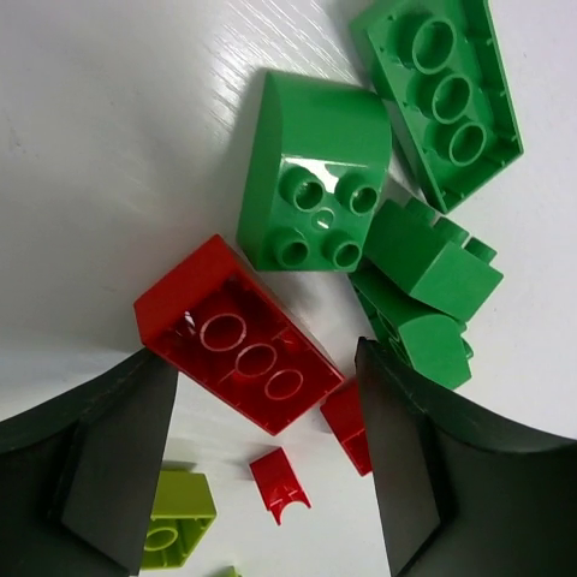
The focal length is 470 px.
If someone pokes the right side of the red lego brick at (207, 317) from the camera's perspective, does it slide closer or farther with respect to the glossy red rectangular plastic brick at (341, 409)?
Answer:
farther
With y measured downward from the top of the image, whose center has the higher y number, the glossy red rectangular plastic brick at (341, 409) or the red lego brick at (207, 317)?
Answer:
the glossy red rectangular plastic brick
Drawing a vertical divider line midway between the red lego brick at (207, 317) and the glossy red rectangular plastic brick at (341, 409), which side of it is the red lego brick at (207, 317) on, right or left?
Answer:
left
